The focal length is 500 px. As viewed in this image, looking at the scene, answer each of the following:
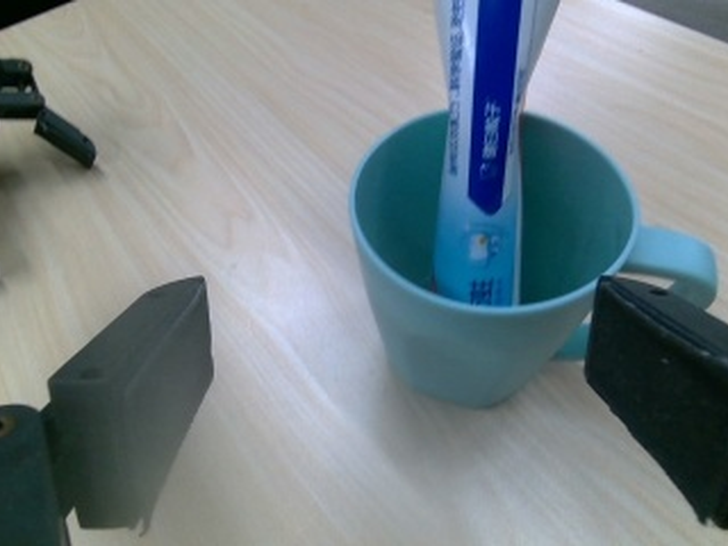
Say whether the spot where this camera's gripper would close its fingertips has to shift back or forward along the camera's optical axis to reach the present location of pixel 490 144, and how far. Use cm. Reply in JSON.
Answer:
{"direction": "forward", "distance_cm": 2.9}

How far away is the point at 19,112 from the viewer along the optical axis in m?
0.30

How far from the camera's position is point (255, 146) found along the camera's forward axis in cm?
32.8

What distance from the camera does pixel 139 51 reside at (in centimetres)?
41.0

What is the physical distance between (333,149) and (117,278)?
15.3cm

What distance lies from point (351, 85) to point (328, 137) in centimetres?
5.7

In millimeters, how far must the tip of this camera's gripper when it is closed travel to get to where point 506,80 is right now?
70

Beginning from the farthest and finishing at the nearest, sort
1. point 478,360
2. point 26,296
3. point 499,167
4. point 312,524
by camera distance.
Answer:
1. point 26,296
2. point 312,524
3. point 478,360
4. point 499,167

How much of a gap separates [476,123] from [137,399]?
113 mm

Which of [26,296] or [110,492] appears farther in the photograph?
[26,296]

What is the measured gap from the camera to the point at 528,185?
19.4 centimetres

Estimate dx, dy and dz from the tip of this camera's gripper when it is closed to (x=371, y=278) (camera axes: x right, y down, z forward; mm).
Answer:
(-4, -5, 46)

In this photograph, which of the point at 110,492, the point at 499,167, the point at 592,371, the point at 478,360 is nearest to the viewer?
the point at 110,492

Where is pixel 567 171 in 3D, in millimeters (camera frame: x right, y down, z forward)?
(74, -37, 181)

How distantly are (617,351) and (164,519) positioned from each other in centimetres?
19.3

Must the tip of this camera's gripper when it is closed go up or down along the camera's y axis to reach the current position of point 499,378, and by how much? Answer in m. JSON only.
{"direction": "down", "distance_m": 0.033}

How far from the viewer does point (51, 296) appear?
0.896 feet

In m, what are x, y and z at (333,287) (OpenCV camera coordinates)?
(-0.016, 0.008, 0.262)

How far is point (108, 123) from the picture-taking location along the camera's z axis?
0.36 metres

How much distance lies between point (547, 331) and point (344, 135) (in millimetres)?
217

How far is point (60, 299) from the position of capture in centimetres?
27.2

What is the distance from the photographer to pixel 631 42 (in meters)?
0.36

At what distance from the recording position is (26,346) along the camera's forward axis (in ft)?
0.84

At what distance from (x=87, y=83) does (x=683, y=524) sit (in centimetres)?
47.1

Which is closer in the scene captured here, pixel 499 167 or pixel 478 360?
pixel 499 167

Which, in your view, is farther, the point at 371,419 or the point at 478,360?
the point at 371,419

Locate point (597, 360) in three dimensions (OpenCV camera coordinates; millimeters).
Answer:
(43, 16, 92)
